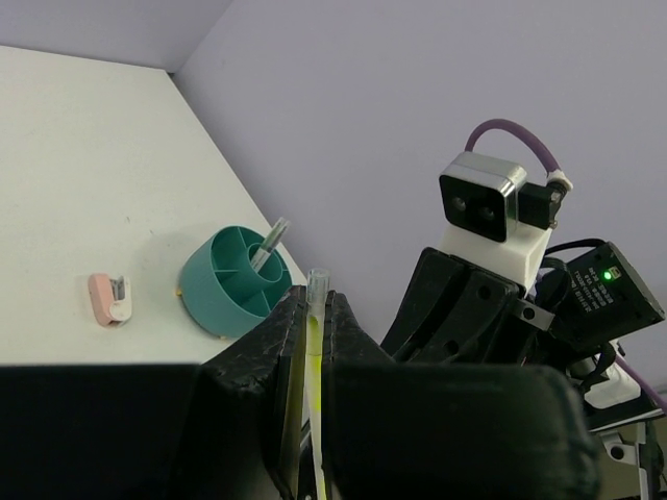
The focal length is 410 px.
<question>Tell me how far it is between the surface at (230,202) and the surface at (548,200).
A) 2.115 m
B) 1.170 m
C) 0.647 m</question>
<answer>C</answer>
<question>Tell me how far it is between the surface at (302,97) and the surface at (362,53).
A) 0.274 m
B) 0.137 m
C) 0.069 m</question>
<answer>B</answer>
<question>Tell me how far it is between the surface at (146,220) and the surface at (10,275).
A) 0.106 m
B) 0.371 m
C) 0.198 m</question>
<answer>C</answer>
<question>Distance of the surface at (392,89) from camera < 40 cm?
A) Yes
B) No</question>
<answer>B</answer>
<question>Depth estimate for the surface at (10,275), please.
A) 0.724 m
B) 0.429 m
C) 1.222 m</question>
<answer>B</answer>
